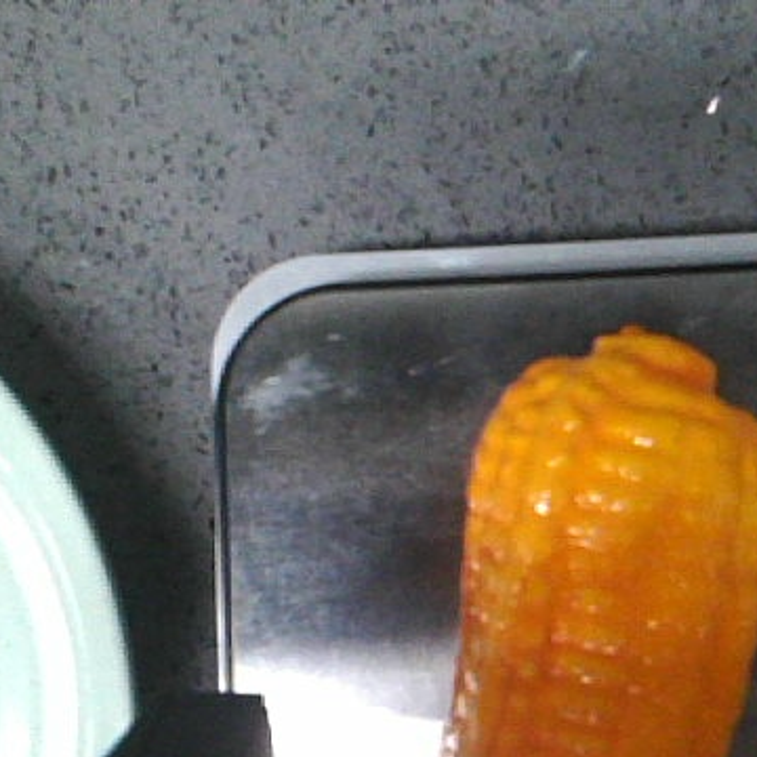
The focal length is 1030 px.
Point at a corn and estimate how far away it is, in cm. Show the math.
Pixel: (627, 503)
Edges: (459, 659), (741, 709)
Span in pixels = sqrt((741 - 459)^2 + (709 - 659)^2) = 286 px
Real span: about 3.7 cm
Distance = focal length * real span / span in pixels = 1030 * 3.7 / 286 = 13.3 cm
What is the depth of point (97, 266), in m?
0.210
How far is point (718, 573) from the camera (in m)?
0.127
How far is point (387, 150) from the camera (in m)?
0.208
